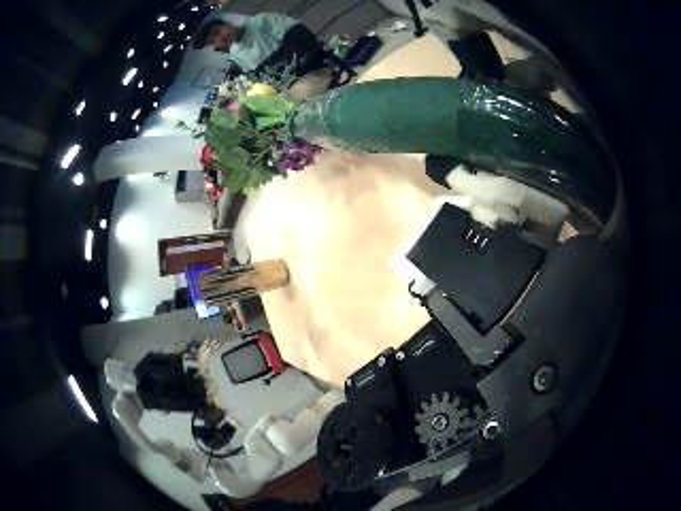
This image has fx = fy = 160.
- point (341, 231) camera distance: 35.1 cm
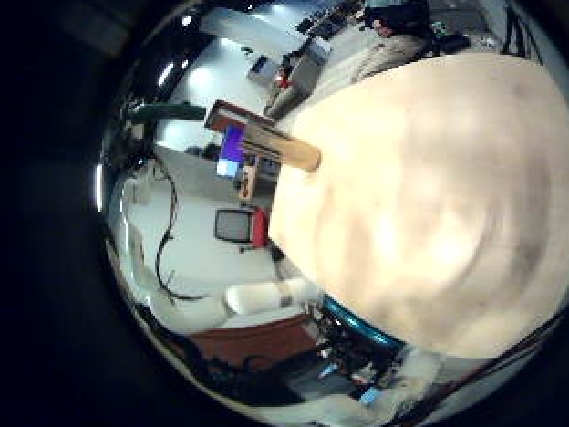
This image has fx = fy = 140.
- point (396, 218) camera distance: 21.9 cm
